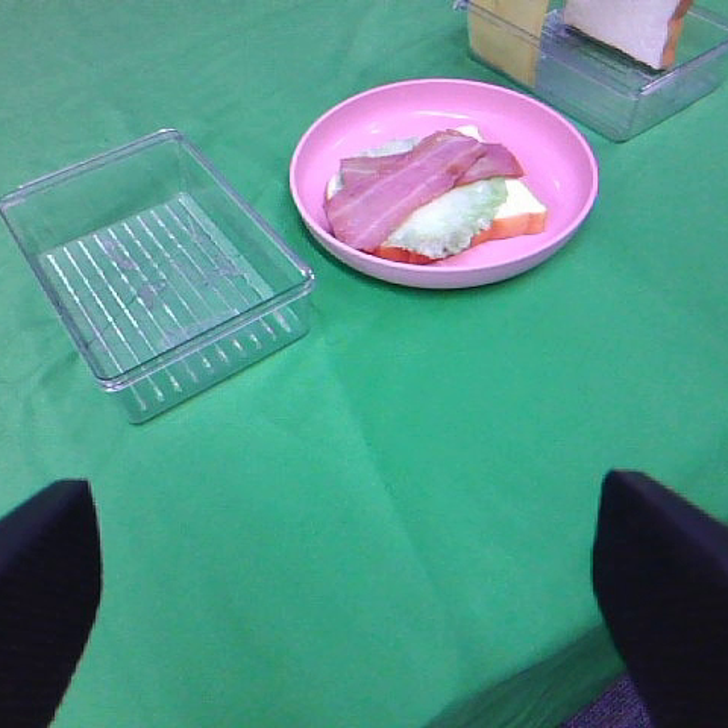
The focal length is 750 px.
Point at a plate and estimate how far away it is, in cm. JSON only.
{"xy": [554, 152], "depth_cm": 54.7}
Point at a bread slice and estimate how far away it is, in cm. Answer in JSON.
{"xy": [642, 29], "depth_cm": 62.3}
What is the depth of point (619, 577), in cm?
11.2
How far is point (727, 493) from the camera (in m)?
0.389
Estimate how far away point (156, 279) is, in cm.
50.2
